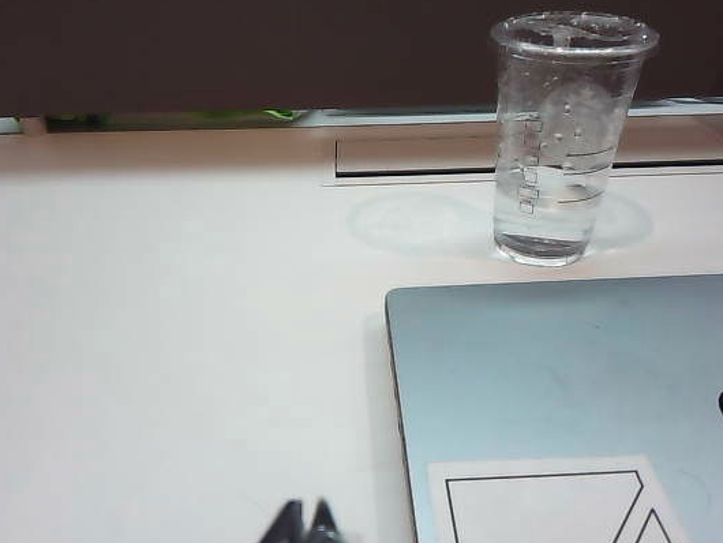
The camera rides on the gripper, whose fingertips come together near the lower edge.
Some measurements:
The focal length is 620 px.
**How do I reposition the tool tip sideways and up or down so it's aimed at the cup near (569, 64)? (in metres) Number only. Count right and down as positive.**
(0.12, -0.02)

